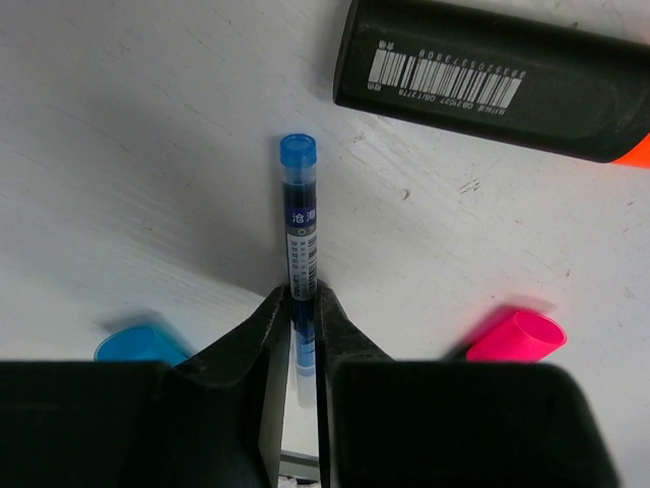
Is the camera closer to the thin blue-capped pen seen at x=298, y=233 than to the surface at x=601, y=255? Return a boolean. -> true
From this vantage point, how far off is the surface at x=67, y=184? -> Roughly 11.0 cm.
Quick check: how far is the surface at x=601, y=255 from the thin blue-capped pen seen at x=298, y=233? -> 11.5 cm
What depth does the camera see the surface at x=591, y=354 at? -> Somewhere near 19.8 cm.
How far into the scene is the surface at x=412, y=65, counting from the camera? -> The surface at x=412, y=65 sits about 8.1 cm away.
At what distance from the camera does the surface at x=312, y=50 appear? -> It's about 9.0 cm away.
